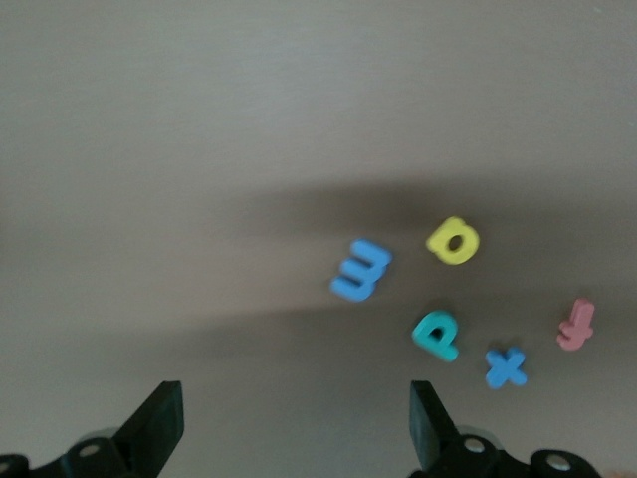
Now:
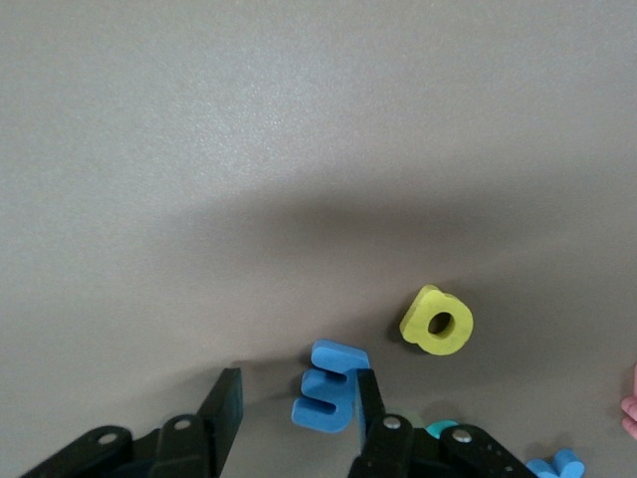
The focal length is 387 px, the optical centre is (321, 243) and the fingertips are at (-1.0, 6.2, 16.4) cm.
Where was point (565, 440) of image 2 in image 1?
[517, 341]
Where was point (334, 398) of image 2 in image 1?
[361, 278]
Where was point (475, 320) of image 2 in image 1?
[479, 244]
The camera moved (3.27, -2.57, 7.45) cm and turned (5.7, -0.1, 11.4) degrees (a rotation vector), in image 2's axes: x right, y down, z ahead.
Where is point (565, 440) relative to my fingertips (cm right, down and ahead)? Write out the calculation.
Match in image 1: (517, 341)
Lens distortion: small
Without the rotation = (517, 341) rotated by (-5.7, 0.1, -11.4) degrees = (543, 341)
Disparity in y = 341 - 440 = -99 px
Pixels from centre = 341 - 243 = 98 px
Depth = (focal length * move down - pixels from centre * move ahead) / disparity = (387 * (-2.57) - 98 * 7.45) / (-99) = (-994.59 - 730.1) / (-99) = -1724.69 / (-99) = 17.4 cm
Right of the camera: about 11.1 cm
Down from the camera: about 9.0 cm
Offset = (right, down, depth) - fingertips = (11.1, 9.0, 17.4) - (-1.0, 6.2, 16.4) = (12.1, 2.8, 1.0) cm
Between the fingers? no
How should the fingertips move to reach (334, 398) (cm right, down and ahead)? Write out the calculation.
Match in image 1: (361, 278)
Lens distortion: small
Without the rotation = (361, 278) rotated by (-5.7, 0.1, -11.4) degrees = (372, 308)
Disparity in y = 308 - 398 = -90 px
Pixels from centre = 308 - 243 = 65 px
Depth = (focal length * move down - pixels from centre * move ahead) / disparity = (387 * (-2.57) - 65 * 7.45) / (-90) = (-994.59 - 484.25) / (-90) = -1478.84 / (-90) = 16.4 cm
Right of the camera = (x - centre x) * depth / focal length = (334 - 321) * 16.4 / 387 = 0.6 cm
Down from the camera = (y - centre y) * depth / focal length = (398 - 243) * 16.4 / 387 = 6.6 cm
Offset = (right, down, depth) - fingertips = (0.6, 6.6, 16.4) - (-1.0, 6.2, 16.4) = (1.6, 0.4, 0.0) cm
Between the fingers? yes
